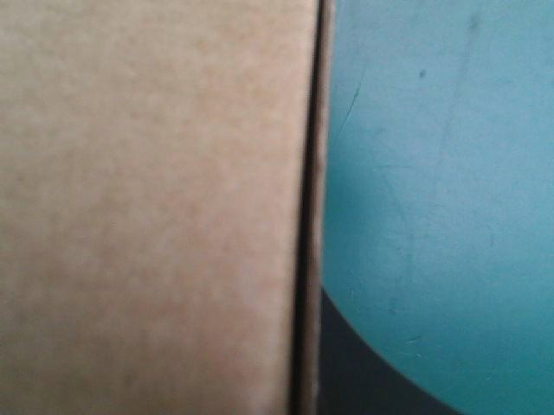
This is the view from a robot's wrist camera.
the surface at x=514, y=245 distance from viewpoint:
0.24 metres
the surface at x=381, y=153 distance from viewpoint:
0.24 metres
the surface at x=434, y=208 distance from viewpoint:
0.24 metres
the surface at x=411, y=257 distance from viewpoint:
0.25 metres
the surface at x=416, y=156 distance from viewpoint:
0.24 metres
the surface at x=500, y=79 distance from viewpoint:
0.23 metres
